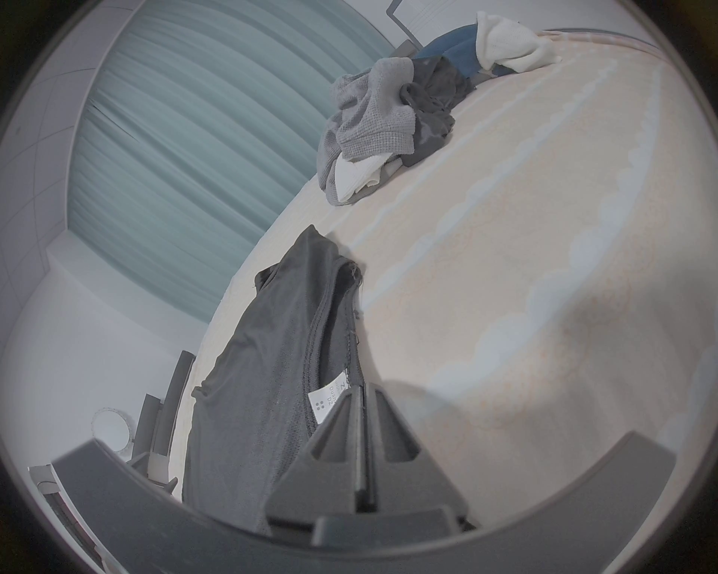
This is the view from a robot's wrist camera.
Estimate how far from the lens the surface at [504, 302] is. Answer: 7.1 centimetres
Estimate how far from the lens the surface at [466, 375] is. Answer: 6.8 centimetres
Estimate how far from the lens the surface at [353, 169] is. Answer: 21.2 centimetres
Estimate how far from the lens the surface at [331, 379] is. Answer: 10.9 centimetres
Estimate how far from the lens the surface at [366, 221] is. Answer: 19.8 centimetres
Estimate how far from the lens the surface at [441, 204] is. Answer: 12.9 centimetres
